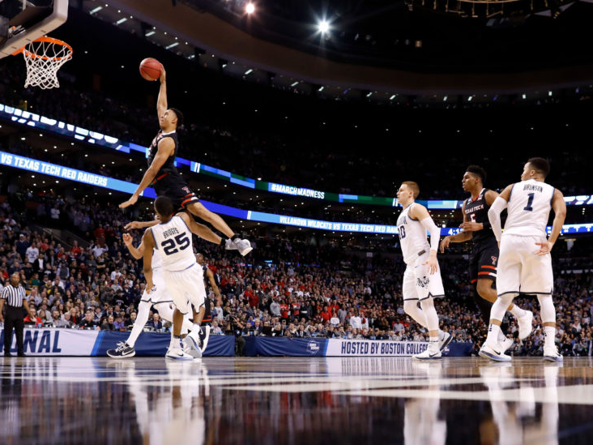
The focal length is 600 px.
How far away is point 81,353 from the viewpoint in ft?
43.1

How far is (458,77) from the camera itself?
39217mm

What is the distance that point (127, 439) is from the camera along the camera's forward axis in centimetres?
109

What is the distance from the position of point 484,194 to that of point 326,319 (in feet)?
52.4

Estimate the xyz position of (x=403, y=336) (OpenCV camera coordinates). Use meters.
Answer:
(4.09, 4.39, 22.77)

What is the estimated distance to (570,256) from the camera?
38.7 m

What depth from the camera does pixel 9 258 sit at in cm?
1713

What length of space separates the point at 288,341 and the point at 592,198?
27.9m

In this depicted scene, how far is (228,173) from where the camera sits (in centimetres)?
3415

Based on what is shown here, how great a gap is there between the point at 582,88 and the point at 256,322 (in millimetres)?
29491

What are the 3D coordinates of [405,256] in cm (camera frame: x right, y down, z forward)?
(135, 42, 733)

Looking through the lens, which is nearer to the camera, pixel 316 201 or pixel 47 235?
pixel 47 235

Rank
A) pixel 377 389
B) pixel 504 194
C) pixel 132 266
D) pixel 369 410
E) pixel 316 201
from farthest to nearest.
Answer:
1. pixel 316 201
2. pixel 132 266
3. pixel 504 194
4. pixel 377 389
5. pixel 369 410

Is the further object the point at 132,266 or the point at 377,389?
the point at 132,266

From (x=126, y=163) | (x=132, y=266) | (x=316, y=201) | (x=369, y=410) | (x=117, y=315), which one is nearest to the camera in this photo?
(x=369, y=410)

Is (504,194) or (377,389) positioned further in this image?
(504,194)

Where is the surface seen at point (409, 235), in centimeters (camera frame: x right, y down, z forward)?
(137, 16, 721)

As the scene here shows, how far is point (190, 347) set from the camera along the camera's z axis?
21.7 feet

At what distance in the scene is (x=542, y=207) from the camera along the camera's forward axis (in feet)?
19.0

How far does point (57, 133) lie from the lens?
26224mm

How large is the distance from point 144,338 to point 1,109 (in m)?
15.0

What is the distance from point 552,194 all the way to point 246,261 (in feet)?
78.8

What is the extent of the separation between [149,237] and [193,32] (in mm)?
27261
